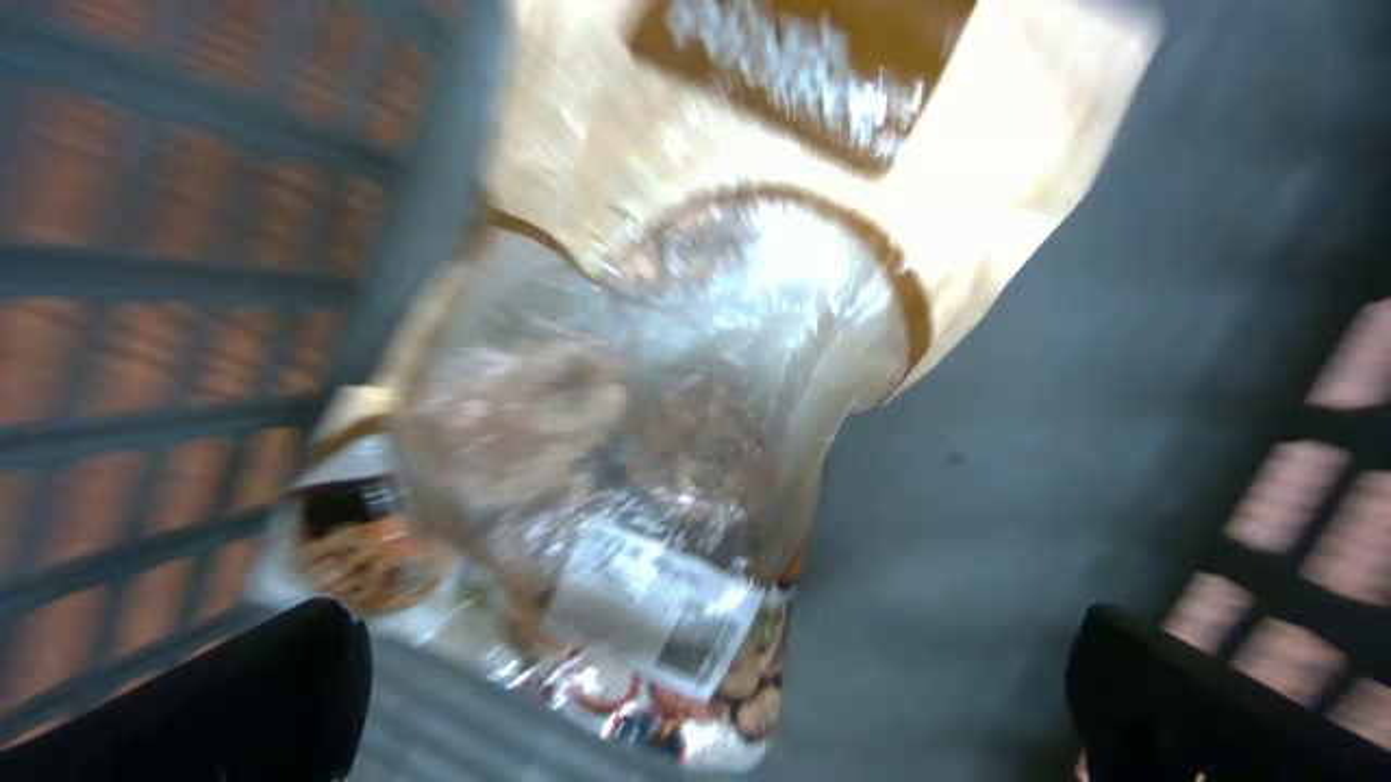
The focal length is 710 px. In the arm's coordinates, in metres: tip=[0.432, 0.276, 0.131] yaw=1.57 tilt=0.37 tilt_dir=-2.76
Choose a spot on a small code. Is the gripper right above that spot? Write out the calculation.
Small code: pixel (703, 637)
Going straight down, the gripper lands at: (745, 480)
Error right in the image ≈ -0.010 m
Error up in the image ≈ -0.041 m
Image right, in the arm's axes = (cos(yaw), sin(yaw)) = (cos(1.57), sin(1.57)) = (0.001, 1.000)
Image up, in the arm's axes = (-sin(yaw), cos(yaw)) = (-1.000, 0.001)
Move = error right × image right + error up × image up = -0.010 × (0.001, 1.000) + (-0.041) × (-1.000, 0.001) = (0.041, -0.010) m
Target = tip + move = (0.432, 0.276) + (0.041, -0.010) = (0.473, 0.266) m
Distance to move = √(0.041² + (-0.010)²) = 0.042 m
Lined up (within 0.02 m)? 0.042 ≥ 0.02, so no
